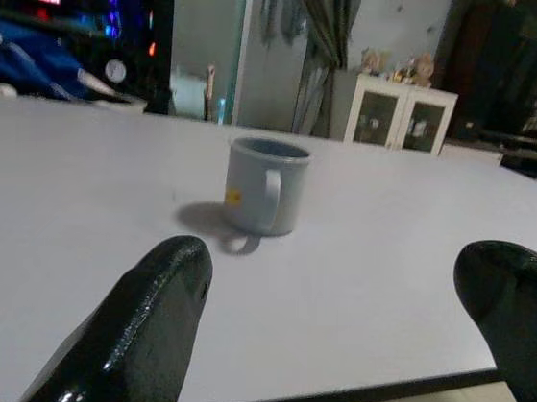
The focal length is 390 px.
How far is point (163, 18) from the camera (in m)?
1.13
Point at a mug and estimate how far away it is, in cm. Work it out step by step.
Pixel: (265, 184)
Edges: (226, 177), (300, 195)
Size in pixels = √((300 − 226)² + (195 − 177)²) = 76 px
Actual size ≈ 7.2 cm
Depth = focal length × actual size / size in pixels = 390 × 7.2 / 76 = 36.9 cm
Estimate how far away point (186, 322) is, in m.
0.09
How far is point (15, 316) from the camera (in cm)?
22.0
